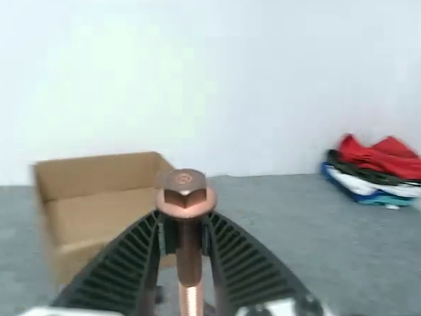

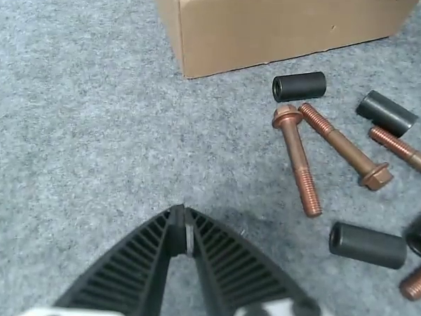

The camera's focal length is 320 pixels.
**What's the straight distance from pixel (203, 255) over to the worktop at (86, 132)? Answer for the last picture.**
6.0 inches.

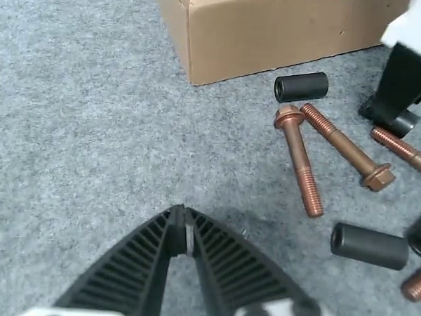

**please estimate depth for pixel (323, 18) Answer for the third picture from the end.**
23.2 inches.

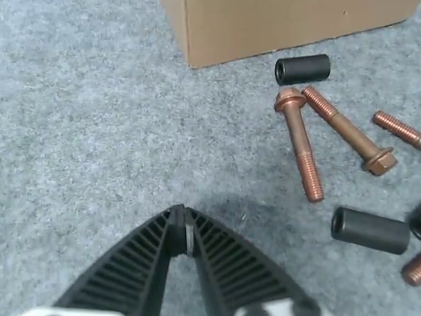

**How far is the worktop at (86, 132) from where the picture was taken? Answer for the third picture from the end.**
8.6 inches.

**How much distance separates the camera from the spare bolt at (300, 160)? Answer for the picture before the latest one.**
7.9 inches.

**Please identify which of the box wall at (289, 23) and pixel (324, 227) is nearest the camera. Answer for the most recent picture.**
Pixel (324, 227).

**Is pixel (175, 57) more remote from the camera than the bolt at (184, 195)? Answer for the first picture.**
Yes.

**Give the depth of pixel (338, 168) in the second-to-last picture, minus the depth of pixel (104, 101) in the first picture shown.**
-10.9 inches.

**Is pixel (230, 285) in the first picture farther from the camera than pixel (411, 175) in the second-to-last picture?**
No.

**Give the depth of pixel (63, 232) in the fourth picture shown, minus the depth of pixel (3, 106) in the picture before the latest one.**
-2.0 inches.

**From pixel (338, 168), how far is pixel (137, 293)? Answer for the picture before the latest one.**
6.5 inches.

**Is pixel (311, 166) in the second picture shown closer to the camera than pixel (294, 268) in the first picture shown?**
Yes.

